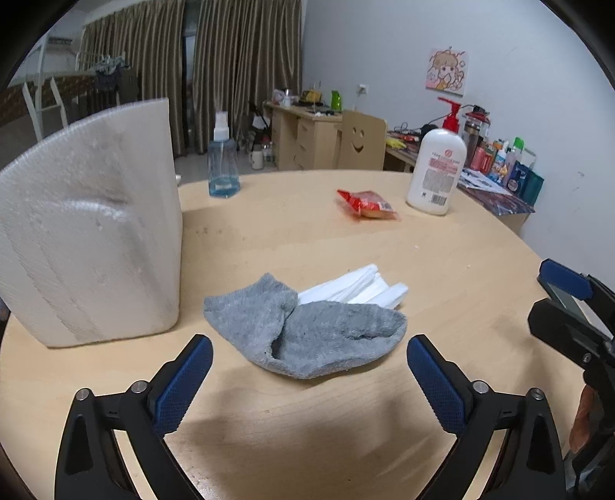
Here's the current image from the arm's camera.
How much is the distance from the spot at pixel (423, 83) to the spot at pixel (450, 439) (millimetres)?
around 1666 mm
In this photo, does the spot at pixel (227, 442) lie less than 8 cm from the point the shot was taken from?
no
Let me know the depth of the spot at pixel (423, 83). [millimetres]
around 1008 mm
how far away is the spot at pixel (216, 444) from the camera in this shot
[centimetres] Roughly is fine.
around 11 cm
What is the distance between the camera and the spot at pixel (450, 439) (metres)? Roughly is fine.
around 0.11 m
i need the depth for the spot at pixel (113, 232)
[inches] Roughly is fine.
around 4 in
